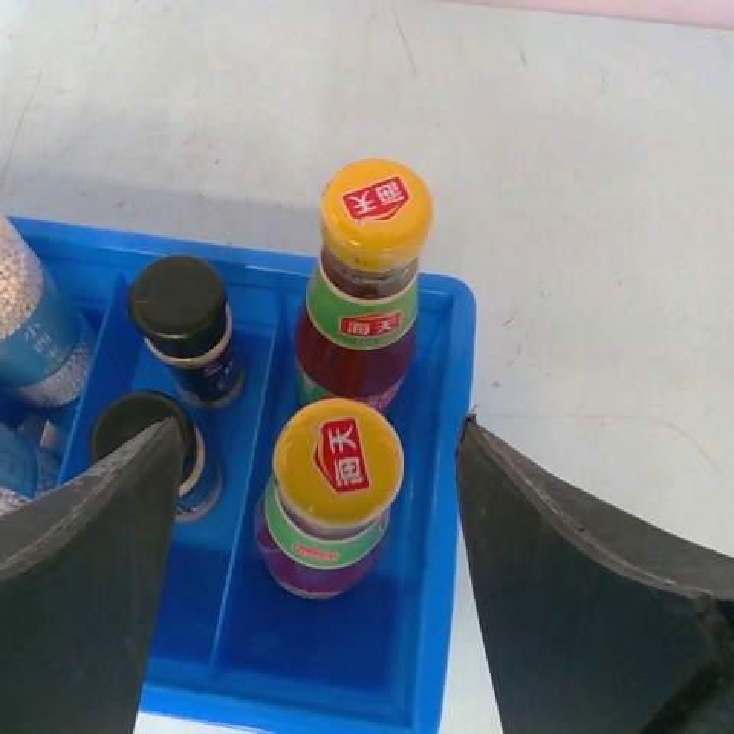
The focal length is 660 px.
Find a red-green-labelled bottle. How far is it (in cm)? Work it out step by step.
Location: (357, 328)
Endpoints: (312, 277), (416, 290)
Size in the image = √((416 - 312)² + (290 - 277)²) = 105 px
True size ≈ 3.5 cm
Distance from the camera = focal length · true size / size in the image = 660 · 3.5 / 105 = 22.0 cm
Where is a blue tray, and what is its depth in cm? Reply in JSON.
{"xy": [276, 661], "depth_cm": 32.3}
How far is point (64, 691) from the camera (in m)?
0.08
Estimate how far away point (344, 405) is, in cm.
17.1
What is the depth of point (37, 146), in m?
0.43
